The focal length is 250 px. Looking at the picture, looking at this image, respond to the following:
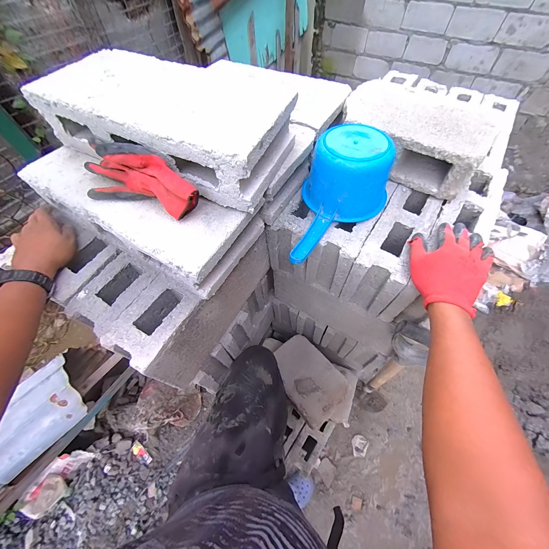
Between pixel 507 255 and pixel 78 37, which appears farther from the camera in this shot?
pixel 507 255

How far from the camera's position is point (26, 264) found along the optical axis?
39.8cm

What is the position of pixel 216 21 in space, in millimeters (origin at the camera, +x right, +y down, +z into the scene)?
(-354, -1546, 1505)

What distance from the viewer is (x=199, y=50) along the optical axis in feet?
4.998

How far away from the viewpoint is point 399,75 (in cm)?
79.1

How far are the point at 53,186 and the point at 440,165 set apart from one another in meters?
0.711

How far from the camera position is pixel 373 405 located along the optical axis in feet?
4.058

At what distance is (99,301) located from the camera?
1.368 feet

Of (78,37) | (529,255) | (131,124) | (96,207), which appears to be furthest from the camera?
(529,255)

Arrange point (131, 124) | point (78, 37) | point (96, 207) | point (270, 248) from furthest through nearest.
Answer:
1. point (78, 37)
2. point (270, 248)
3. point (96, 207)
4. point (131, 124)

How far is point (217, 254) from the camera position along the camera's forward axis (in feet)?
1.201

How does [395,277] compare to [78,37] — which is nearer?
[395,277]

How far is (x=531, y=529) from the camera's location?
19.8 centimetres

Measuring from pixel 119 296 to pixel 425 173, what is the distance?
63.5cm

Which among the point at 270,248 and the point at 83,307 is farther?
the point at 270,248

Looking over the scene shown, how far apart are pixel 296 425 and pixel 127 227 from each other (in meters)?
0.950

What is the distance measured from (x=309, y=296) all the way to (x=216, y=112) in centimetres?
48.5

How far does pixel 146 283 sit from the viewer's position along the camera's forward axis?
43.7 centimetres

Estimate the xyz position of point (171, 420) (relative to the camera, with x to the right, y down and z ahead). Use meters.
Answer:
(-0.489, 0.693, 1.173)

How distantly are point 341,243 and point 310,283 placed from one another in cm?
18.8

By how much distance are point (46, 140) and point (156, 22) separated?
0.850 m

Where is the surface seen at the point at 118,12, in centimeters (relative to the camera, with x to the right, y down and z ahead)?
(-72.3, -121.5, 114.5)

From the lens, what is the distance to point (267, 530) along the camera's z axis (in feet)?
1.010
